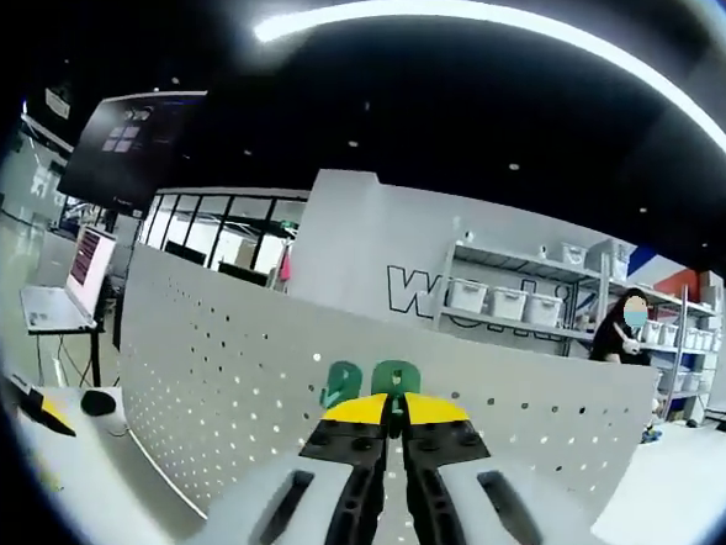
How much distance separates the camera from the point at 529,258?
74.6 inches
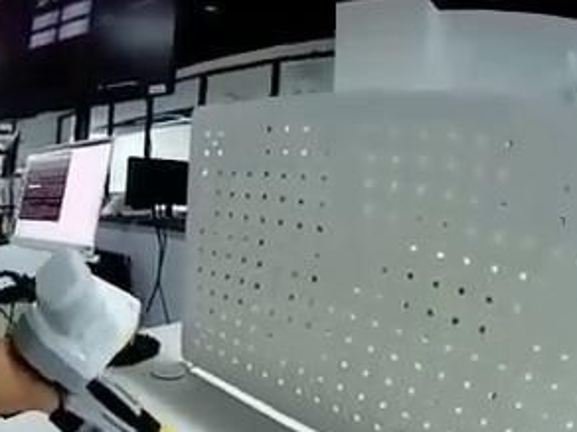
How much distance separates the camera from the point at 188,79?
200.7 inches
